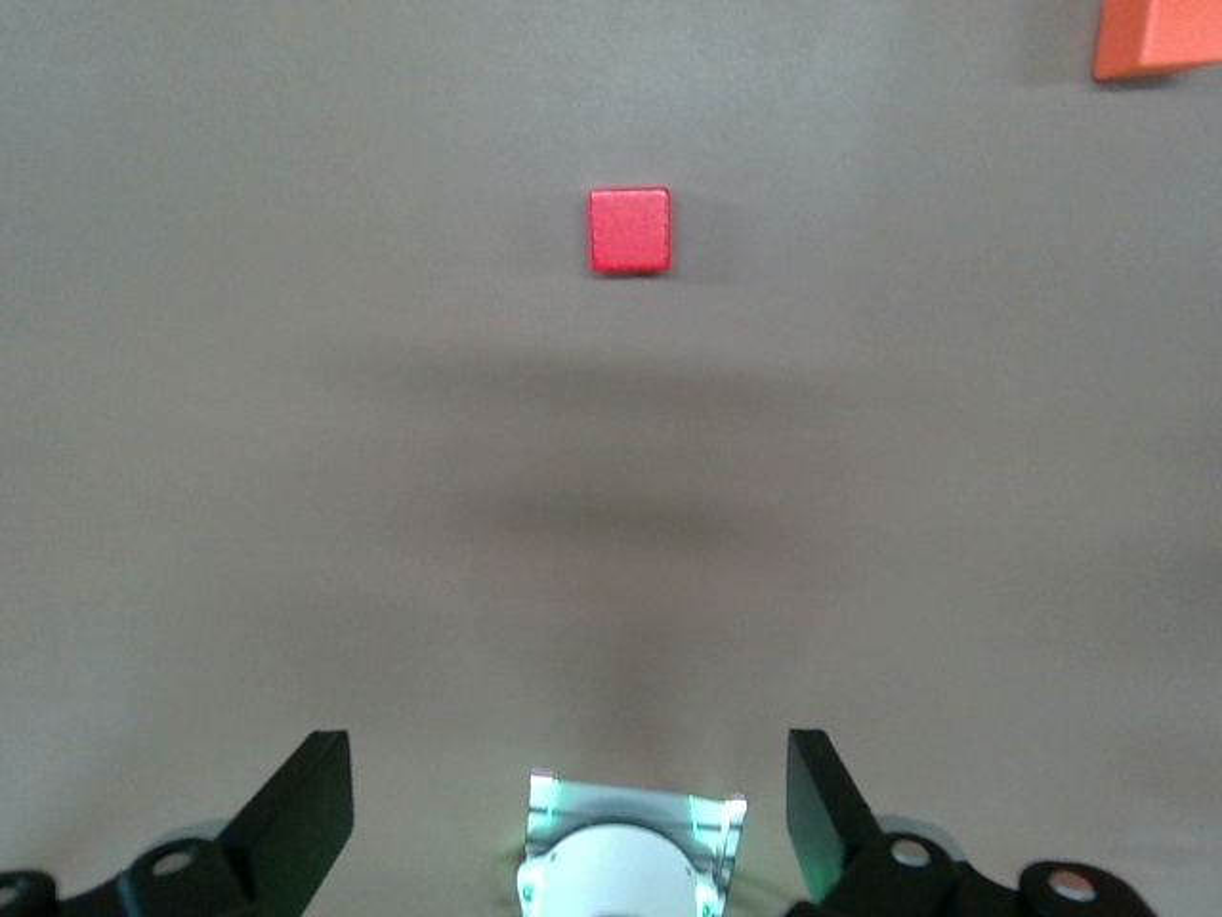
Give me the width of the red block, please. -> Maybe 5.2 cm.
